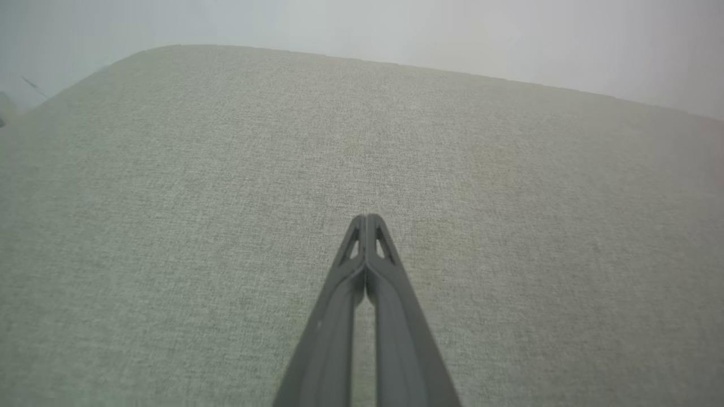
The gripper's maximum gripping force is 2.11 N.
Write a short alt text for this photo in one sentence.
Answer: A grey two-fingered gripper points out over a bare, pale grey-green textured surface.
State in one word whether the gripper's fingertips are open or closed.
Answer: Closed
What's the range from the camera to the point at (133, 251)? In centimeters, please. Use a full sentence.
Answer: The camera is separated from the point at (133, 251) by 14.6 cm.
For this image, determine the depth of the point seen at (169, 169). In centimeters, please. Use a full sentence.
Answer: In this image, the depth of the point seen at (169, 169) is roughly 18.3 cm.
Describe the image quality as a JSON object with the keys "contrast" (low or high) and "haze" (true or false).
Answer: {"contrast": "low", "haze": true}
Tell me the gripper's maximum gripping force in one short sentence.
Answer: The gripper's maximum gripping force is 2.11 N.
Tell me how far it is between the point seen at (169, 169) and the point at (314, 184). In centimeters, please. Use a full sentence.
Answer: The direct distance between the point seen at (169, 169) and the point at (314, 184) works out to 10.0 cm.
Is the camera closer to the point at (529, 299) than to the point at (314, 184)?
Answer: Yes.
